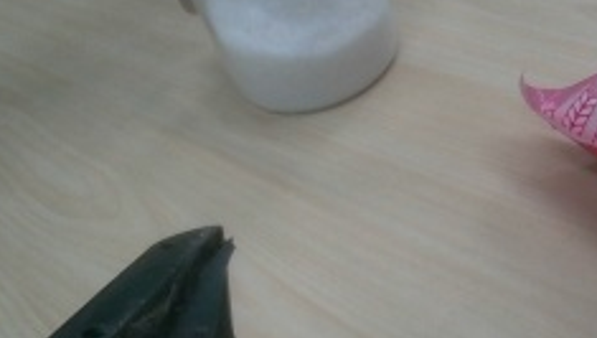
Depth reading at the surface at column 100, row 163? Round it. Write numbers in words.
Twenty-six centimetres

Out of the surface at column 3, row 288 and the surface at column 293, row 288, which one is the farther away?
The surface at column 3, row 288

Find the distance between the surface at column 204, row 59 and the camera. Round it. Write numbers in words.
Thirty centimetres

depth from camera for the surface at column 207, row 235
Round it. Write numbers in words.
Ten centimetres

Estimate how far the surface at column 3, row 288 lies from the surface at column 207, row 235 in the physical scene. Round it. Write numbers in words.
Sixteen centimetres

